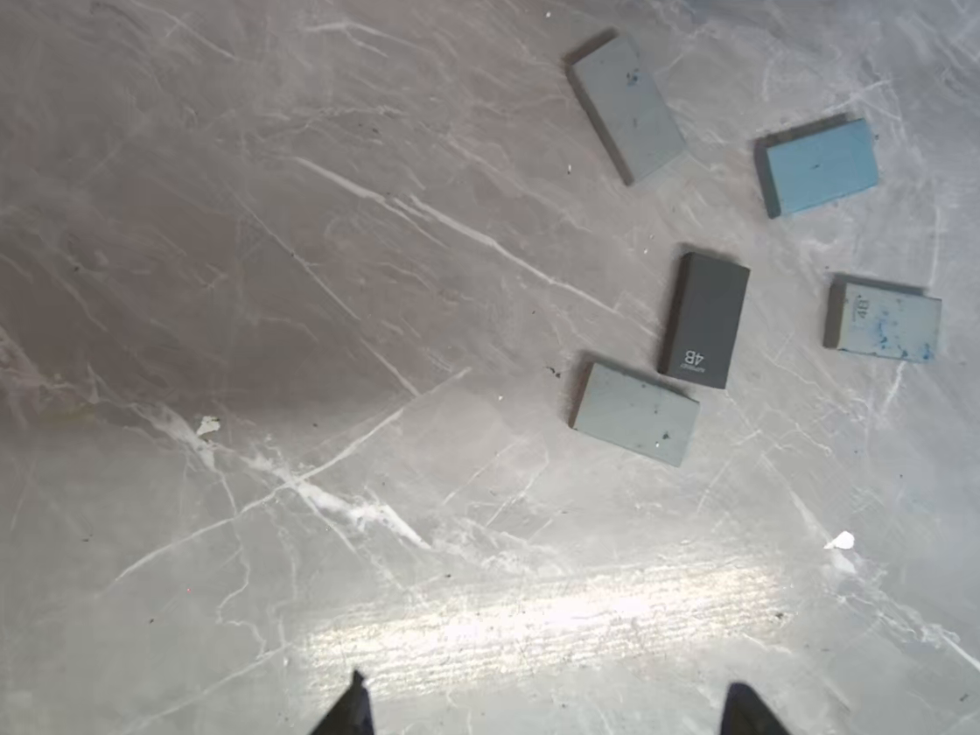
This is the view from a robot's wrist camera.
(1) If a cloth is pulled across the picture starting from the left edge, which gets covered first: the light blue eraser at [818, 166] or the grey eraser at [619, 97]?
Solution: The grey eraser
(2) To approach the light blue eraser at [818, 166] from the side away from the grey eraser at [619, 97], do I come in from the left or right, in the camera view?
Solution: Right
